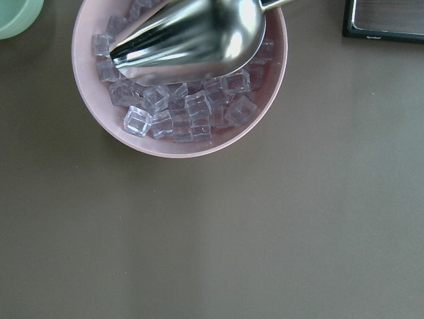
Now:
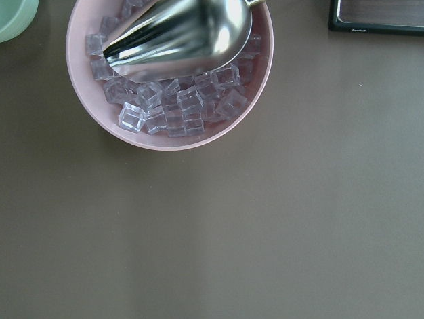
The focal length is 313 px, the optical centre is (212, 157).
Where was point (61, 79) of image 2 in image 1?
[65, 78]
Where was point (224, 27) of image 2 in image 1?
[237, 32]
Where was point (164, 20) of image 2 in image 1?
[174, 22]
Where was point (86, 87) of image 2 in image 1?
[91, 88]
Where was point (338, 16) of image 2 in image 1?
[353, 22]
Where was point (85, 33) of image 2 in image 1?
[91, 33]
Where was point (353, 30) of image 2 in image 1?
[368, 37]
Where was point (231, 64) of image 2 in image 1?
[242, 69]
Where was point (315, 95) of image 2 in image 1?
[326, 103]
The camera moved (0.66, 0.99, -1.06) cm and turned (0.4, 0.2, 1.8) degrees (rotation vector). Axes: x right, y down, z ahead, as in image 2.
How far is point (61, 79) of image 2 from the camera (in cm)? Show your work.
In image 1: (65, 78)
Lens distortion: small
Corrected for the turn = (65, 78) rotated by (-0.4, -0.2, -1.8) degrees = (62, 85)
Disparity in y = 85 - 79 = 6 px, too small to triangulate
Estimated depth ≈ 41.0 cm
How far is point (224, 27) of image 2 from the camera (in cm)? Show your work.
In image 1: (237, 32)
Lens distortion: small
Corrected for the turn = (237, 32) rotated by (-0.4, -0.2, -1.8) degrees = (232, 34)
Disparity in x = 232 - 224 = 8 px, too small to triangulate
Estimated depth ≈ 28.9 cm
